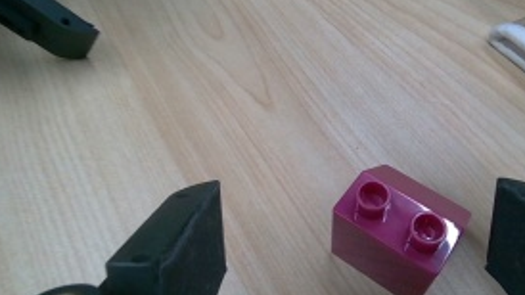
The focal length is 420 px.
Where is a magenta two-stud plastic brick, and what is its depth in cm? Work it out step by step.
Pixel: (401, 230)
Edge pixels: (344, 195), (444, 262)
Span in pixels = √((444 − 344)² + (262 − 195)²) = 120 px
Real span ≈ 3.1 cm
Depth = focal length × real span / span in pixels = 420 × 3.1 / 120 = 10.8 cm
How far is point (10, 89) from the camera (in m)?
0.175
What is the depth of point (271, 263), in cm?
13.4
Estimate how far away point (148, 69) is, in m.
0.181
